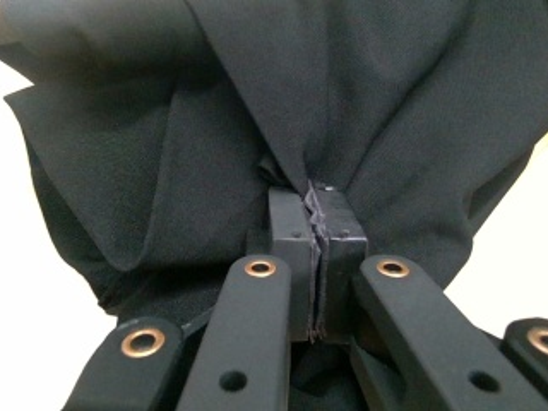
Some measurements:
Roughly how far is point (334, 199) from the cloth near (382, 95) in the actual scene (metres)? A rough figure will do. Estimated: 0.04 m.
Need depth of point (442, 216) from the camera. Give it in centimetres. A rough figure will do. The camera is 12 cm from point (442, 216).
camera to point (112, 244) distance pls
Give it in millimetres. About 98 mm.
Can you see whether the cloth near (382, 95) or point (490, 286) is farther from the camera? point (490, 286)
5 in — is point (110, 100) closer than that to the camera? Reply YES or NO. YES
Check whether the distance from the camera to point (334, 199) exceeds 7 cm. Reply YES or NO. YES
